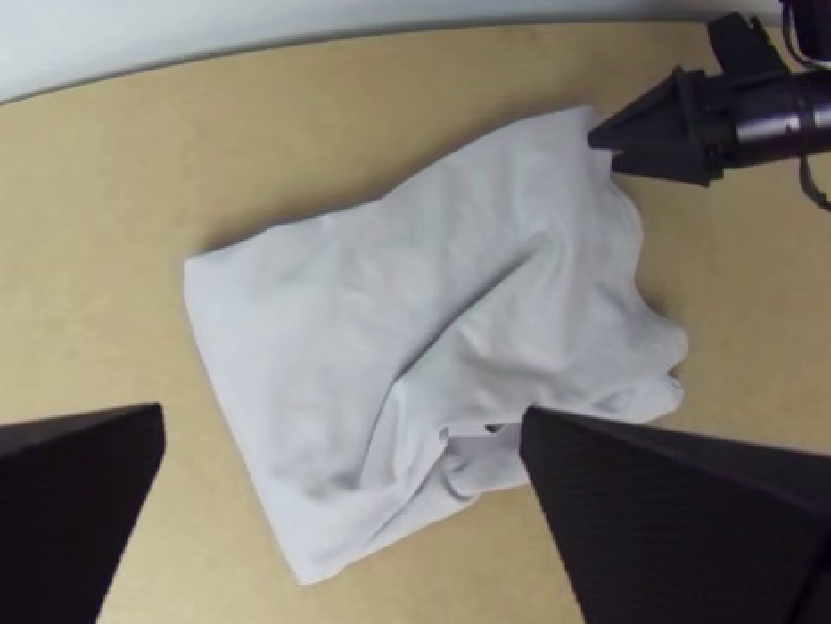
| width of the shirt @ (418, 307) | 19.7 cm |
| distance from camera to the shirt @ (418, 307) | 36.4 cm |
